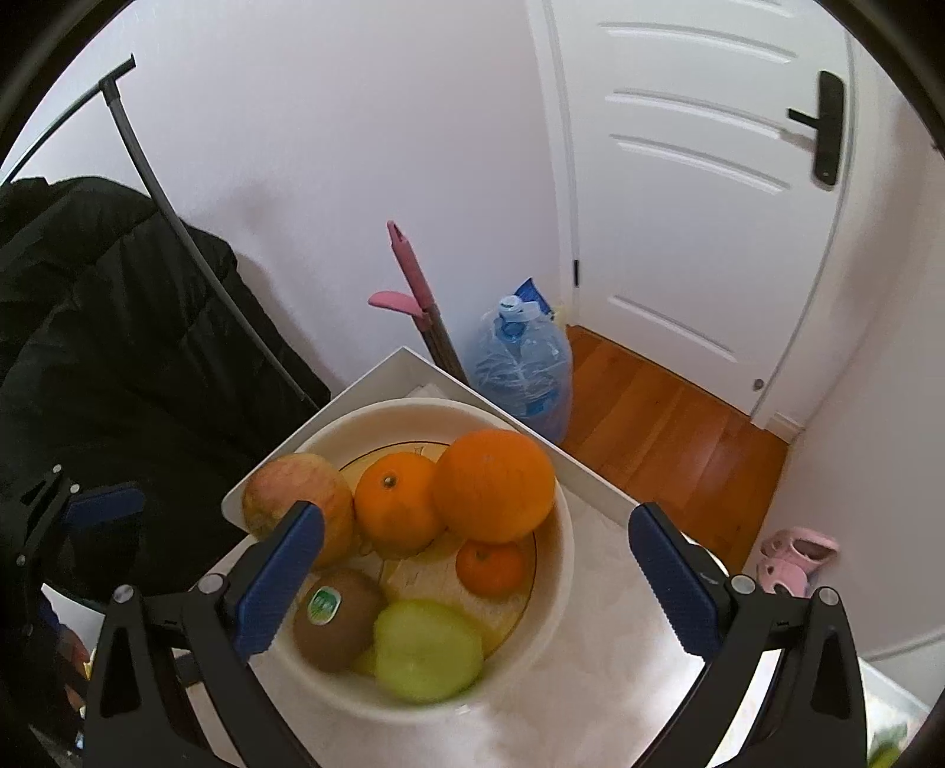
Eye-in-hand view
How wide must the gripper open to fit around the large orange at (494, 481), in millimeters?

Approximately 58mm.

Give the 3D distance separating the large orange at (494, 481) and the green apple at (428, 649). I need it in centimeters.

Approximately 8.2cm.

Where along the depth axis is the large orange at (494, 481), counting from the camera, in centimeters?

Approximately 15.7cm.

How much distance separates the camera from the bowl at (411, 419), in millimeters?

Approximately 240mm.

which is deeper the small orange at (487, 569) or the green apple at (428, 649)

The small orange.

